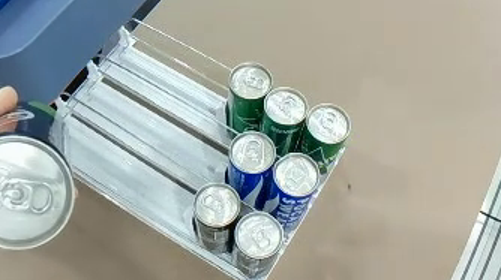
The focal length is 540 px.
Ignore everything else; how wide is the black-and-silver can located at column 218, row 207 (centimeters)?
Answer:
Maybe 4.7 centimeters.
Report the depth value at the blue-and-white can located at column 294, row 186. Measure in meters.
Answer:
Roughly 0.573 meters from the viewpoint.
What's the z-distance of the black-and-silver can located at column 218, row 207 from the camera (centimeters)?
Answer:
58.2 centimeters or so.
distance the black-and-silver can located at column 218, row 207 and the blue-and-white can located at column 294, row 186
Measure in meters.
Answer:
Estimated: 0.085 meters.
